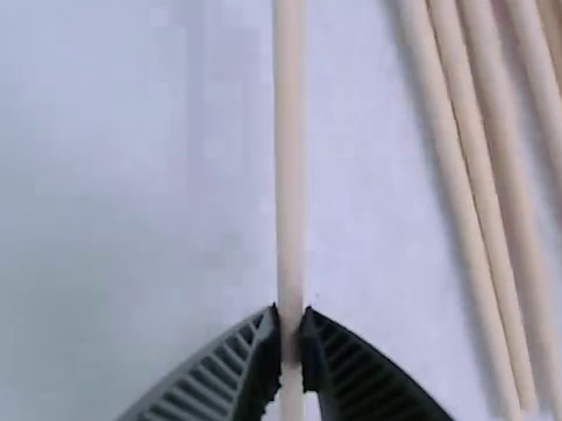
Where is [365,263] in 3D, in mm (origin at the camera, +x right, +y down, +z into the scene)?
(27, 17, 167)

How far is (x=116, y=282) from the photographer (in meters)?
0.160

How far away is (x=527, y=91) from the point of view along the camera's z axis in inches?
5.86

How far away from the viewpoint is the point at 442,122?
0.146 metres

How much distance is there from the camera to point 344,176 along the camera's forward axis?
0.510ft

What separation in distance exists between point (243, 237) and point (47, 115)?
0.203 feet

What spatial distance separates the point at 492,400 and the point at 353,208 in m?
0.096

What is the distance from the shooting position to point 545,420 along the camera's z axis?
193 mm

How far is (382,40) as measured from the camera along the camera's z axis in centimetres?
14.0

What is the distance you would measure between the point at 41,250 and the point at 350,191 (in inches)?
3.60

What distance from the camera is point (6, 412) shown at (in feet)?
0.595

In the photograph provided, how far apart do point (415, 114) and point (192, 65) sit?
0.062 metres

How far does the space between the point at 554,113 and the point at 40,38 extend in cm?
13.7

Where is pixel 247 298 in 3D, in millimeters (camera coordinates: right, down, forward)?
(-11, 28, 166)

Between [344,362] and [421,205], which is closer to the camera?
[344,362]

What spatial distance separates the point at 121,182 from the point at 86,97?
0.024m

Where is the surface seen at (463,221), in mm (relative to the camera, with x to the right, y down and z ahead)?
(55, 3, 157)

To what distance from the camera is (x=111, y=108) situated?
0.469 feet

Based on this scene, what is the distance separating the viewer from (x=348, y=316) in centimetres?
17.5

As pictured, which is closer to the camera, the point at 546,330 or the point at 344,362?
the point at 344,362
